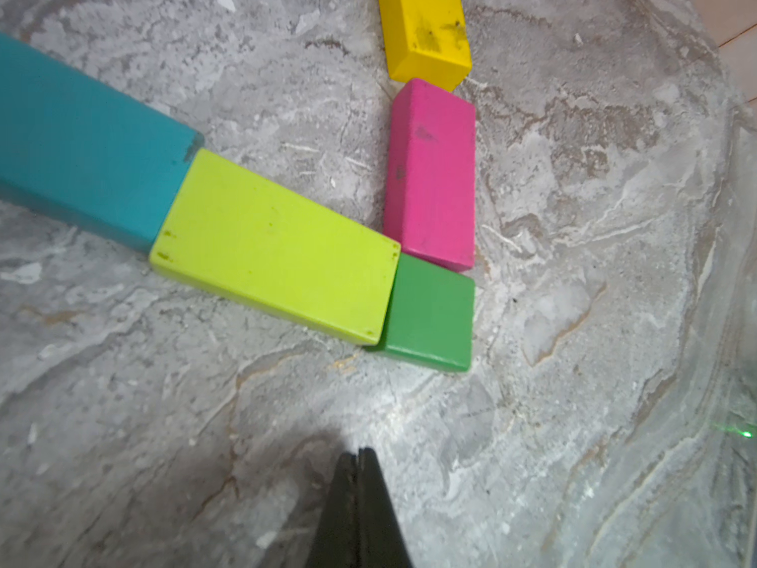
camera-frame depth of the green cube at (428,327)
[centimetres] ~10.0 cm.
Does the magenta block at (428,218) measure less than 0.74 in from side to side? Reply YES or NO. NO.
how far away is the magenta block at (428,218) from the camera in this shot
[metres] ~0.108 m.
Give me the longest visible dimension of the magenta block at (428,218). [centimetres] ~5.9 cm.
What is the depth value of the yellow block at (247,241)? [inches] ~3.2 in.
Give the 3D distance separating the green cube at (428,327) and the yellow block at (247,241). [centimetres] ~5.6 cm.
